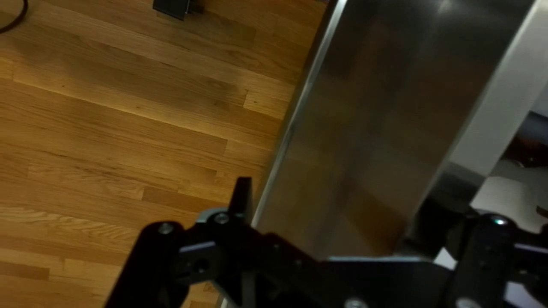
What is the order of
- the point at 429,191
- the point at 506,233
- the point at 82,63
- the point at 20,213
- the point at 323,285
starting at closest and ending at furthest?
the point at 323,285 → the point at 506,233 → the point at 429,191 → the point at 82,63 → the point at 20,213

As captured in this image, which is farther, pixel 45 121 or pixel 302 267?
pixel 45 121

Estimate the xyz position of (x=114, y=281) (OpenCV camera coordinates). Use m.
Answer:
(-0.580, 0.455, 1.129)

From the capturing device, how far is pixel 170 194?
1.033 metres

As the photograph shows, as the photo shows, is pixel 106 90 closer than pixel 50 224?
Yes

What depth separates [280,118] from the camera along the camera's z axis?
989mm

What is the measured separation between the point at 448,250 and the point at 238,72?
848 millimetres

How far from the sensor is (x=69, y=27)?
80.3 cm

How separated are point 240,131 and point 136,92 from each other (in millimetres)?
316

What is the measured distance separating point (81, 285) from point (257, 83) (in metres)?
0.943

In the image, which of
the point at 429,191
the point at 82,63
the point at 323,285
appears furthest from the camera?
the point at 82,63

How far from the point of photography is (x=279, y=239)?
0.096m

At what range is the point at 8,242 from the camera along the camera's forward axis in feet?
3.300

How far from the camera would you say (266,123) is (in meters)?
0.989

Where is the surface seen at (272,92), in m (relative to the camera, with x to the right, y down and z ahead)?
(-0.009, -0.189, 0.952)

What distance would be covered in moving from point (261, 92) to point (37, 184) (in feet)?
2.400

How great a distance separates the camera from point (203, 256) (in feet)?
0.371

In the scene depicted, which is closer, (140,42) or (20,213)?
(140,42)

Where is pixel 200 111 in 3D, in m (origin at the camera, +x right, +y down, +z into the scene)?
(-0.227, -0.131, 0.940)

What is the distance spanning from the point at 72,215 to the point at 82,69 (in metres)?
0.475

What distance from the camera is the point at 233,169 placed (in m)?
1.032

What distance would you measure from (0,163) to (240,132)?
0.694 metres

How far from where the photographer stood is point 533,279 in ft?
0.372
